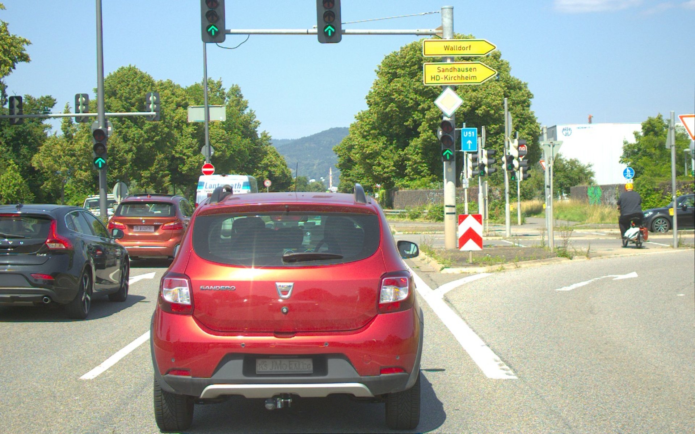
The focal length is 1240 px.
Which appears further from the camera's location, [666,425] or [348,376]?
[666,425]

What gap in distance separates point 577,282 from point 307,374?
606 inches

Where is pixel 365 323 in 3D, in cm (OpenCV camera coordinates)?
(12, 66, 737)

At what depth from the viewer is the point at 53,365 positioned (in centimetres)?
1118

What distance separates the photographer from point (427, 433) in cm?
768

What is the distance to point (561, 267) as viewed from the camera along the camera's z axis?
26.1 metres

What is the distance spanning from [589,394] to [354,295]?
3.13m

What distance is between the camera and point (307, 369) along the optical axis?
7309 millimetres

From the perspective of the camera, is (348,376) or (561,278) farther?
(561,278)

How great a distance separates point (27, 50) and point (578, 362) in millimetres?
46101

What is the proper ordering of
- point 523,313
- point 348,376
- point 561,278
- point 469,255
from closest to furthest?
point 348,376
point 523,313
point 561,278
point 469,255

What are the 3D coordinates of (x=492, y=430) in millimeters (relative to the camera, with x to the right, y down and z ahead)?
(952, 1407, 8039)

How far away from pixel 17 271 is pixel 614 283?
11.4 meters

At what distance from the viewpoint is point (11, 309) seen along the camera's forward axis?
48.5 feet

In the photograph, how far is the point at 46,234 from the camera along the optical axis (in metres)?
14.6

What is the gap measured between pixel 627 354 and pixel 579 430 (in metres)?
4.00

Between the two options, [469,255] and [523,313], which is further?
[469,255]

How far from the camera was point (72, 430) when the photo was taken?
8070 mm

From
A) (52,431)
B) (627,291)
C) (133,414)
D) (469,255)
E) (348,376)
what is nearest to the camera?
(348,376)

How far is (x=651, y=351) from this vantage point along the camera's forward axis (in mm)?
12296

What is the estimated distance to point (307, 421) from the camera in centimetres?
810

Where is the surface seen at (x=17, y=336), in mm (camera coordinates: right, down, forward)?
(-3554, 1338, 13463)

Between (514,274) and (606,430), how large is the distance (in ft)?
52.6
